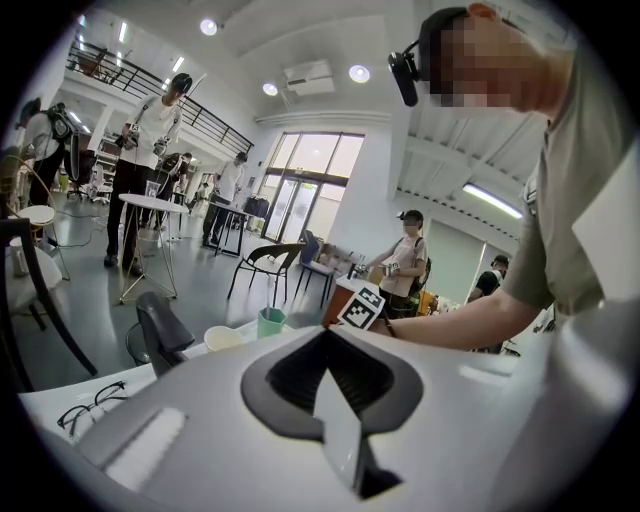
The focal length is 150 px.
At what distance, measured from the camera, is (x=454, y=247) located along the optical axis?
10.080 ft

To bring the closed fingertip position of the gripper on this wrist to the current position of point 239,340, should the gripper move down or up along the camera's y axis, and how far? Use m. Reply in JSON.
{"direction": "down", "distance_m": 0.115}

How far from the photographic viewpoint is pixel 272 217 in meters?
4.91

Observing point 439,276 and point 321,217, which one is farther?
point 321,217

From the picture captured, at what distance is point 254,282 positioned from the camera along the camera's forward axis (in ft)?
5.64

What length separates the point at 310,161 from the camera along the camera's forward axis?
452.8cm

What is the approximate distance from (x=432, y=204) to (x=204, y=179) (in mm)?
8929

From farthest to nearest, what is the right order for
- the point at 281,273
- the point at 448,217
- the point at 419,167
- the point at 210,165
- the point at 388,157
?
1. the point at 210,165
2. the point at 388,157
3. the point at 448,217
4. the point at 419,167
5. the point at 281,273

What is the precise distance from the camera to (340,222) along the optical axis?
3.95 metres

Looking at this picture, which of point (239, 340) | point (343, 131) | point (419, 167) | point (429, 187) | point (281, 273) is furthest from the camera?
point (343, 131)

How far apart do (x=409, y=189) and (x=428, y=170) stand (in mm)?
985

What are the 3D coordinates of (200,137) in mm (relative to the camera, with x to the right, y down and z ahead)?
(-3851, -3673, 3275)

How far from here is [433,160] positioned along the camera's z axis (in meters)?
1.86

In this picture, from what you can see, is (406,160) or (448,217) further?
(448,217)

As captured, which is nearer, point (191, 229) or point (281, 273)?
point (281, 273)

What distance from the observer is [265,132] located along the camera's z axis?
191.82 inches

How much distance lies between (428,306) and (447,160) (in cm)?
310.8

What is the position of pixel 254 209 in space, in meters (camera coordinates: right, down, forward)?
(-2.219, -1.436, 4.614)

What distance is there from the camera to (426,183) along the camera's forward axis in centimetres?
256.7

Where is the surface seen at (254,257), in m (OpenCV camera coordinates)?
(-0.526, 0.034, 1.116)

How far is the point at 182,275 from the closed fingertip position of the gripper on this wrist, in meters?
1.71

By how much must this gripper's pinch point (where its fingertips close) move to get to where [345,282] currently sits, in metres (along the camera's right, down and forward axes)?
(0.213, 0.224, 1.284)

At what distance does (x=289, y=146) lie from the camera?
4799mm

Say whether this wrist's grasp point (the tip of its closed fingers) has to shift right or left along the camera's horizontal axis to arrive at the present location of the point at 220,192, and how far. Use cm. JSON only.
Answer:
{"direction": "left", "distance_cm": 186.3}

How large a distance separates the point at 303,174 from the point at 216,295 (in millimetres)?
4500

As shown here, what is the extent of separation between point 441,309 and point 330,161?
521.2 centimetres

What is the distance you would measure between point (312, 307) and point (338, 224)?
2712 millimetres
